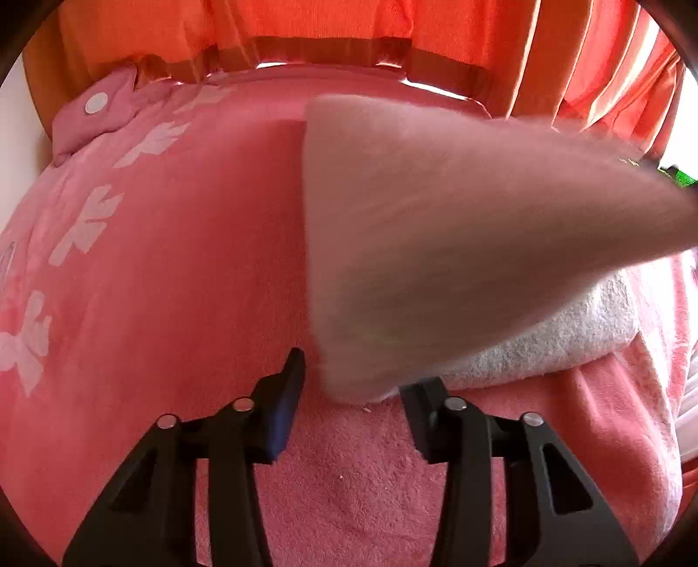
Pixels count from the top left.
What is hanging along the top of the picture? It is an orange-red curtain.
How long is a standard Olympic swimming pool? A standard Olympic swimming pool is 50 metres long.
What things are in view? Gripper jaws, folded cloths, pink fabric, orange-red curtains
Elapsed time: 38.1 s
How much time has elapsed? The elapsed time is 38.1 s.
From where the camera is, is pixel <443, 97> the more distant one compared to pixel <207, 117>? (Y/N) Y.
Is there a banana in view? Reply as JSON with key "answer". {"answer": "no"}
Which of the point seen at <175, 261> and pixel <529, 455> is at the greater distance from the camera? point seen at <175, 261>
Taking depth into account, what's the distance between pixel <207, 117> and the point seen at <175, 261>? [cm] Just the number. 25
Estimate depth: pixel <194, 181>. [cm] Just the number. 20
